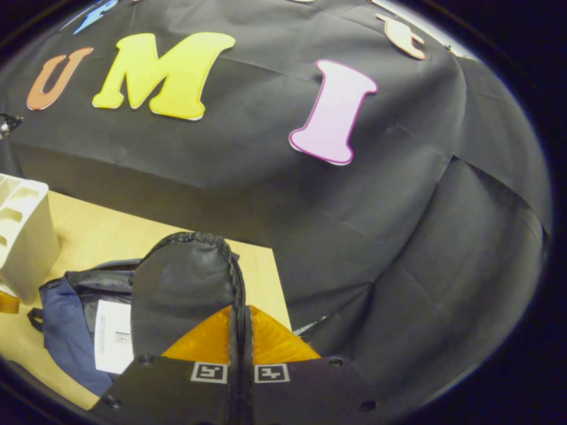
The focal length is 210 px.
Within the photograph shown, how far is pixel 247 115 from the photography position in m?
0.452

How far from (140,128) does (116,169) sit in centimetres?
15.5

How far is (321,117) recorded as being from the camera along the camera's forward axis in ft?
1.508

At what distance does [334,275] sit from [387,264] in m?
0.214

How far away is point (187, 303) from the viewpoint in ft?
0.428

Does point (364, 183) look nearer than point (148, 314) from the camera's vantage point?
No

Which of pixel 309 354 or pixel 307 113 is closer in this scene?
pixel 309 354

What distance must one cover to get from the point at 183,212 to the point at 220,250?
479 mm

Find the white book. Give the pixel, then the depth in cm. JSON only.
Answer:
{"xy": [114, 334], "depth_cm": 21.8}

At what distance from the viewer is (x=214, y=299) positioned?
13.7 centimetres

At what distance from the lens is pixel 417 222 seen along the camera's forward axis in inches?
25.80

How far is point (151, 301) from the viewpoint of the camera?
127 millimetres

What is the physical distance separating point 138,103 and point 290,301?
95.2cm

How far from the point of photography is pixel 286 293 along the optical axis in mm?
787

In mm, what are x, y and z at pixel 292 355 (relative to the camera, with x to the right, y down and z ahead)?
(8, 74, 77)

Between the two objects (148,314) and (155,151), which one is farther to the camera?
(155,151)

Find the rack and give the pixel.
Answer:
[11, 238]

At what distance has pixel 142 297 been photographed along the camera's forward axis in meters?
0.130

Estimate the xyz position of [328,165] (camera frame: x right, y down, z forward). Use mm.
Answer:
(121, -141, 539)
